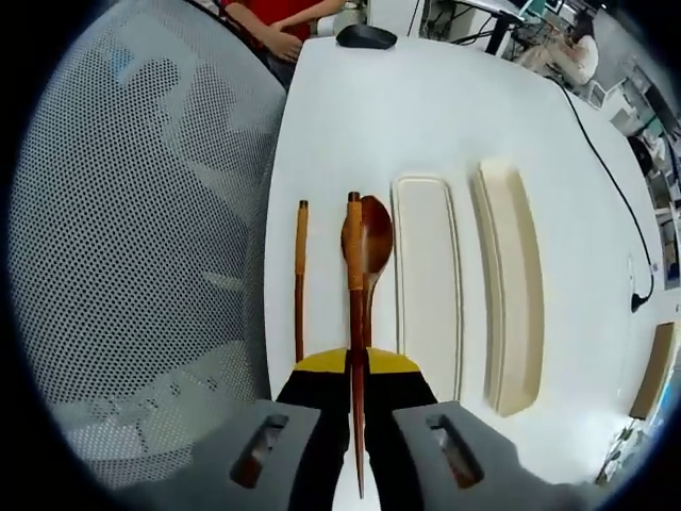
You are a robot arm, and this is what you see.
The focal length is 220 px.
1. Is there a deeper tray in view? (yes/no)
yes
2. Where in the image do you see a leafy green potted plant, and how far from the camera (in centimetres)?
I can't spot any leafy green potted plant.
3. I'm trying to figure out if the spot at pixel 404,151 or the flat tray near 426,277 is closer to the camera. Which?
Going with the flat tray near 426,277.
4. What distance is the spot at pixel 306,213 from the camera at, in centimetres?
The depth is 19 cm.
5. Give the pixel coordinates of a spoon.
375,240
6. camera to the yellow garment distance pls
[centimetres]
I don't see a yellow garment.
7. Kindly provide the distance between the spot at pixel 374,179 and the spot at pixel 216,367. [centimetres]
Looks like 22 cm.
